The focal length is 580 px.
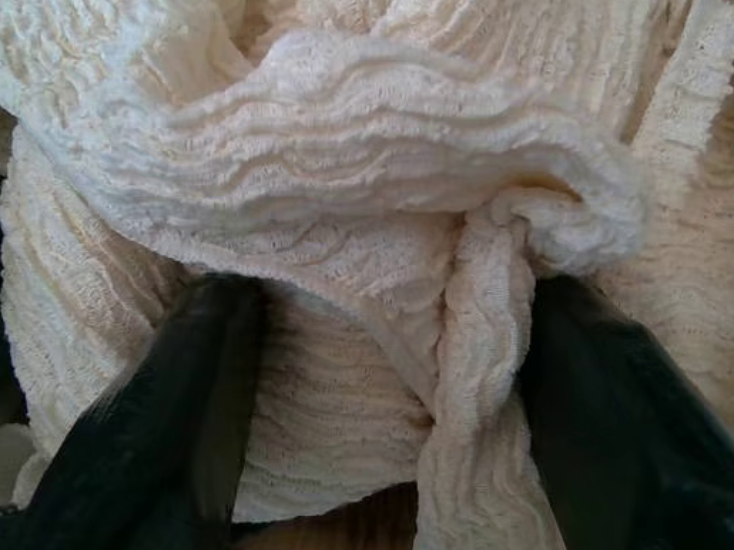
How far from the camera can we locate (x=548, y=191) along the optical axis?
7.5 cm

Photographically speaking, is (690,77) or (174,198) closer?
(174,198)

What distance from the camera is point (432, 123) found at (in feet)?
0.21

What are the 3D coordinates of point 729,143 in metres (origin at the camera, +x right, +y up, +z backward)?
(0.060, 0.022, -0.099)

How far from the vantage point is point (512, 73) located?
0.08 m

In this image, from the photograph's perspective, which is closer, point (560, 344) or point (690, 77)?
point (560, 344)

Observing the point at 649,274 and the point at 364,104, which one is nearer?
the point at 364,104

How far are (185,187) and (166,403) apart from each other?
25 millimetres

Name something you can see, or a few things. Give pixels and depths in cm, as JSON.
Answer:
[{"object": "cream knit garment", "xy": [355, 164], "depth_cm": 6.5}]

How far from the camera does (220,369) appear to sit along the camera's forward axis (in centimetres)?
6.7

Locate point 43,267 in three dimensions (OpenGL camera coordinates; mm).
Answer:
(-48, 1, -83)

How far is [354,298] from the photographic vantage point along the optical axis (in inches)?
3.02

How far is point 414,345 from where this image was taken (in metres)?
0.08

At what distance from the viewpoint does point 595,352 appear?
0.228ft

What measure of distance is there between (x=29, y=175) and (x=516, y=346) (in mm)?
75

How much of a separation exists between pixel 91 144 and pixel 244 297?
2.7 cm

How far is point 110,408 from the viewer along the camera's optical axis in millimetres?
62

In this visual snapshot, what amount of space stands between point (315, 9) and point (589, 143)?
49 millimetres
